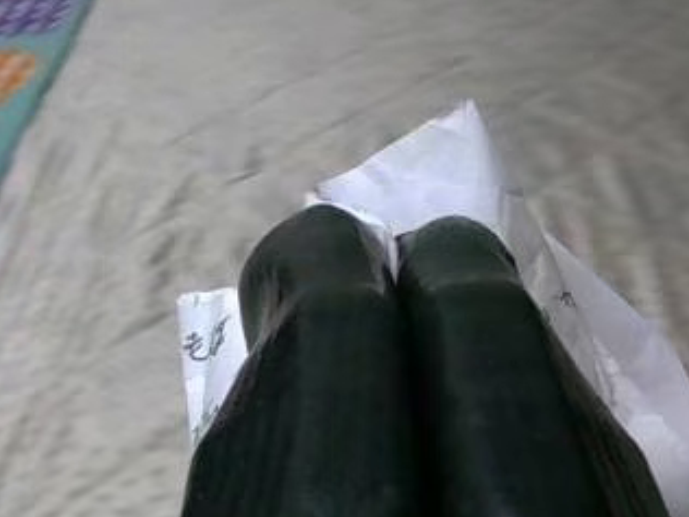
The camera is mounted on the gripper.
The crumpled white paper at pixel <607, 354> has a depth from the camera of 12.3 cm.
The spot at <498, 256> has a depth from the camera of 9.4 cm.
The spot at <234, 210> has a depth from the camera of 71.7 cm.
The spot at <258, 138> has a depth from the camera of 79.7 cm.
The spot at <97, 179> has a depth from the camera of 76.0 cm.
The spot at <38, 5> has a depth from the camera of 102.8 cm.
